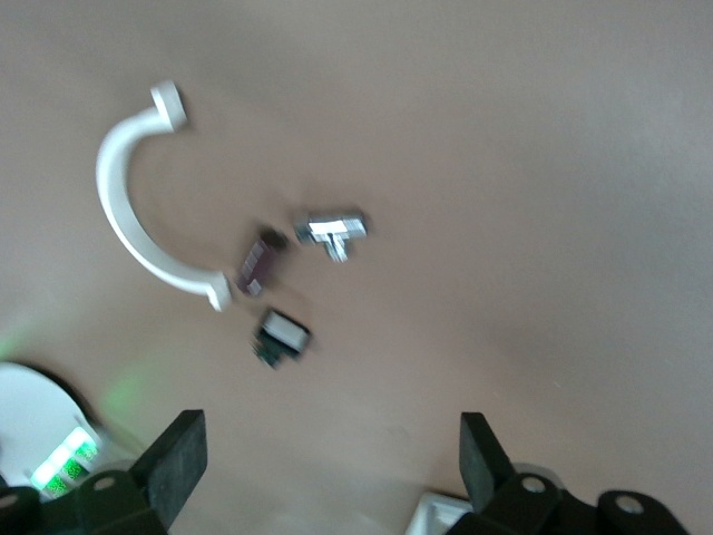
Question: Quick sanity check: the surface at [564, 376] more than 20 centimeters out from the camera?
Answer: Yep

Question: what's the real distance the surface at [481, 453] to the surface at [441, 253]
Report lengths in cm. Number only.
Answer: 26.1

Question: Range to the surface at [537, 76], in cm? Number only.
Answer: 29.2

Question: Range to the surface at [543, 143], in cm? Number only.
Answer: 31.3

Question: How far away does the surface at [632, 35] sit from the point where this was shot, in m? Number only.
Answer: 0.272

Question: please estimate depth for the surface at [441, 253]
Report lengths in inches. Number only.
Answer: 14.7

